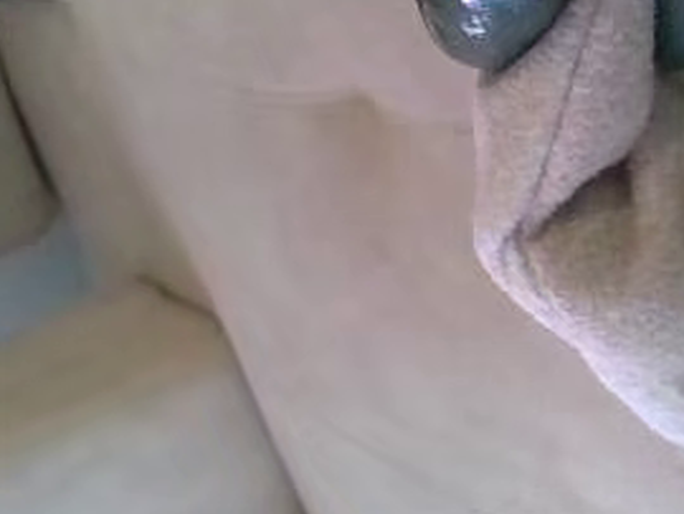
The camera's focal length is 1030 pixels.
Is pixel (196,322) further back in the scene than pixel (566,150)?
[1] No
[2] Yes
Answer: [2] Yes
is the camera less than 2 meters away from pixel (163,335)
[1] No
[2] Yes
Answer: [2] Yes
quick q: pixel (74,431) under 1.5 meters from the cam?
[1] No
[2] Yes
Answer: [2] Yes
In the actual world, pixel (163,335) is how far from pixel (485,236)?
[1] 1.55 meters
[2] 0.51 meters
[3] 0.89 meters
Answer: [3] 0.89 meters
Quick one: depth of pixel (127,107)?
[1] 0.82 meters
[2] 1.42 meters
Answer: [1] 0.82 meters
What distance separates pixel (485,236) from the camera?
[1] 0.05 meters
[2] 0.10 meters
Answer: [2] 0.10 meters
Camera distance of pixel (140,226)?
[1] 2.03 meters
[2] 0.94 meters
[3] 0.43 meters
Answer: [2] 0.94 meters
Please give distance of pixel (127,107) from pixel (74,431).
[1] 0.19 meters
[2] 0.29 meters
[3] 0.72 meters
[4] 0.46 meters
Answer: [2] 0.29 meters
